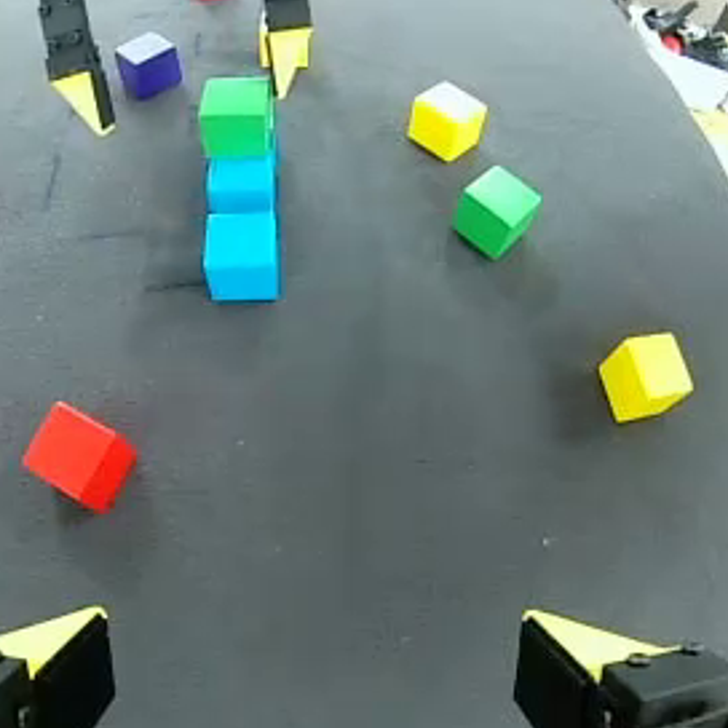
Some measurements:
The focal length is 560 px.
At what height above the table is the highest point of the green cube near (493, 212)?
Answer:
2.9 cm
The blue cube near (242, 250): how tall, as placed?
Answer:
2.9 cm
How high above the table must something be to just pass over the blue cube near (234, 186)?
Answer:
2.9 cm
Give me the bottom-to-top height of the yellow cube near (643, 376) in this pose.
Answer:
3.1 cm
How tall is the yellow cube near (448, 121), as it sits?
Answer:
3.1 cm
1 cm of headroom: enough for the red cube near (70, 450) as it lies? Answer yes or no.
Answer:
no
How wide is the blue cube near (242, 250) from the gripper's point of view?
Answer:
3.1 cm
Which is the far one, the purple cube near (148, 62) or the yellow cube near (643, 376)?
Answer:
the purple cube
